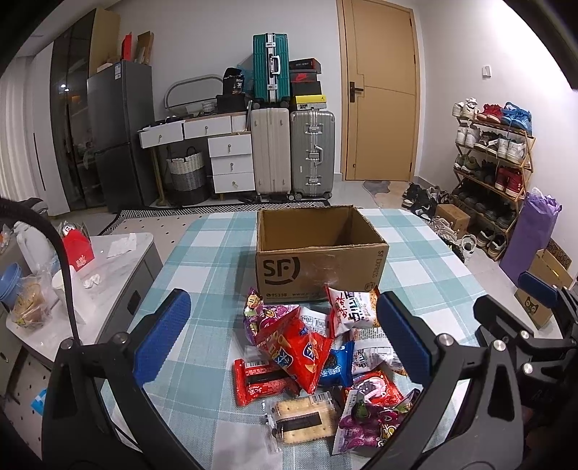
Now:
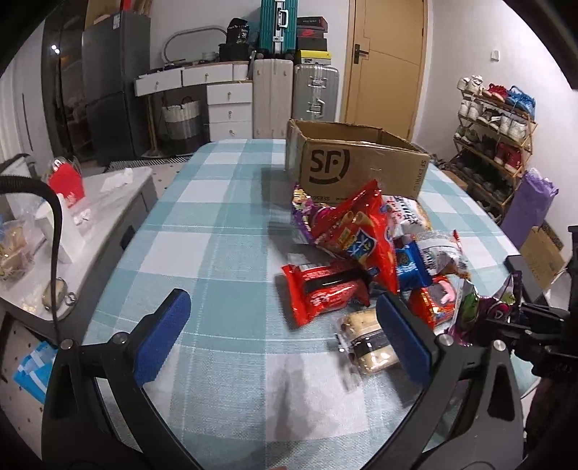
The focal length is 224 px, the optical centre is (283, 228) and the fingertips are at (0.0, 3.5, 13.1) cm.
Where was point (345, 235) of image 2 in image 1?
[272, 349]
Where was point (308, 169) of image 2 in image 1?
[262, 275]
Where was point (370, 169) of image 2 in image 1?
[322, 269]
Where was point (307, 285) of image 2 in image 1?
[247, 378]
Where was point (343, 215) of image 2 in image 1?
[273, 333]
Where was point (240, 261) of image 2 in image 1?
[208, 350]
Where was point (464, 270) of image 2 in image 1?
[399, 368]
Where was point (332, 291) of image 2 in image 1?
[264, 385]
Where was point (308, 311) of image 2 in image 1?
[247, 397]
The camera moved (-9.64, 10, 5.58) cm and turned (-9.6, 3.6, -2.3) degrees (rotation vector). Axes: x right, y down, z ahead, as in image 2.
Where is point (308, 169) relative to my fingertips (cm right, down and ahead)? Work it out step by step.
Match in image 1: (262, 275)
Lens distortion: small
Corrected for the turn = (262, 275) rotated by (9.6, -3.6, 2.3) degrees = (247, 236)
Shift in y = 236 - 169 = 67 px
Pixels from centre = 236 - 228 = 8 px
Depth = (focal length * move down - pixels from centre * move ahead) / shift = (224 * 10 - 8 * 5.58) / 67 = (2240 - 44.64) / 67 = 2195.36 / 67 = 32.8 cm
Right of the camera: about 3.8 cm
Down from the camera: about -8.9 cm
Offset = (right, down, depth) - fingertips = (3.8, -8.9, 32.8) - (0.0, 3.5, 13.1) = (3.8, -12.4, 19.7) cm
Would the fingertips close on that exact spot? no
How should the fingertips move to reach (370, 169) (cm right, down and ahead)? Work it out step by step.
Match in image 1: (322, 269)
Lens distortion: too large to triangulate
Estimated depth: about 32.4 cm
Right of the camera: about 13.6 cm
Down from the camera: about -9.2 cm
Offset = (right, down, depth) - fingertips = (13.6, -9.2, 32.4) - (0.0, 3.5, 13.1) = (13.6, -12.7, 19.3) cm
Would the fingertips close on that exact spot? no
